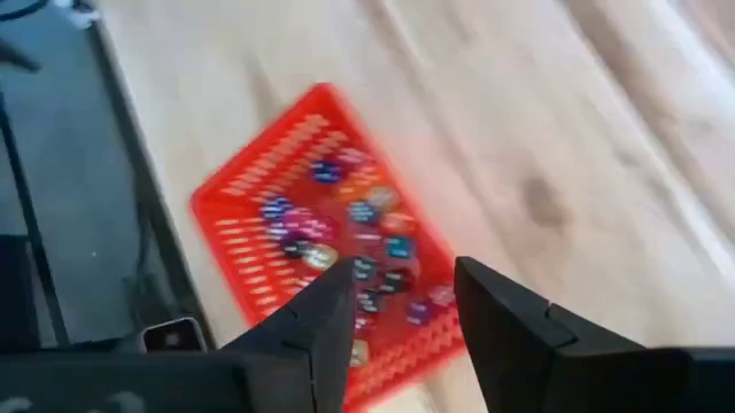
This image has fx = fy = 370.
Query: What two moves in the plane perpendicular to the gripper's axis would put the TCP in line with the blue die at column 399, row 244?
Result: right: 3 millimeters / down: 45 millimeters
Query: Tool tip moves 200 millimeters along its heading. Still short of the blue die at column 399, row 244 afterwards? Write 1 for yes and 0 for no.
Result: 0
